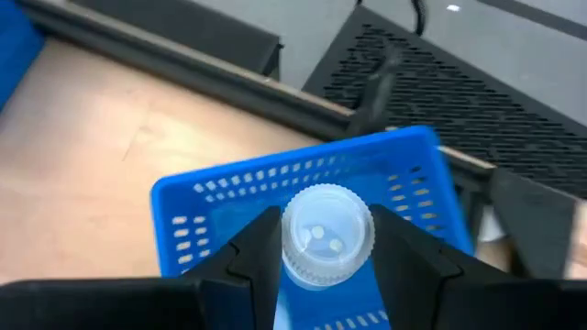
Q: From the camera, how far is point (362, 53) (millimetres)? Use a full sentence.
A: Measured from the camera, point (362, 53) is 558 millimetres away.
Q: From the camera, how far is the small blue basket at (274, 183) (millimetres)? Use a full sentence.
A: Measured from the camera, the small blue basket at (274, 183) is 193 millimetres away.
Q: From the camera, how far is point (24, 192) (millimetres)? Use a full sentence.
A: Measured from the camera, point (24, 192) is 208 millimetres away.
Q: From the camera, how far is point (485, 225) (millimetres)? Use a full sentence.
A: Measured from the camera, point (485, 225) is 198 millimetres away.
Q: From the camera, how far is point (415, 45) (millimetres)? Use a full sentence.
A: Measured from the camera, point (415, 45) is 572 millimetres away.
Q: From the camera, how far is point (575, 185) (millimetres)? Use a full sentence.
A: Measured from the camera, point (575, 185) is 531 millimetres away.
